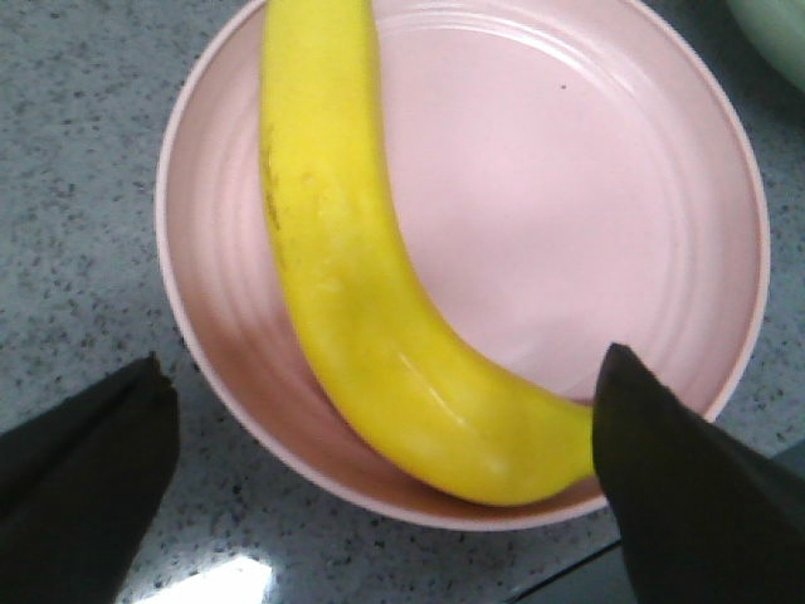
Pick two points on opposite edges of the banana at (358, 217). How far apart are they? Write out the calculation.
Physical span ≈ 15.7 cm
Edge pixels: (263, 40), (514, 504)
Span in the image = √((514 - 263)² + (504 - 40)²) = 528 px
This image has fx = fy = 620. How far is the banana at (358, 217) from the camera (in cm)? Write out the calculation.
Depth = focal length · physical span / span in the image = 620 · 15.7 / 528 = 18.4 cm
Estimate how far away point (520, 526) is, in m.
0.17
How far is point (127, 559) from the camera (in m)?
0.09
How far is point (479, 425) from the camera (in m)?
0.16
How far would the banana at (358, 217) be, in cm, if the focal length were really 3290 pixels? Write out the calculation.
Depth = focal length · physical span / span in the image = 3290 · 15.7 / 528 = 97.8 cm
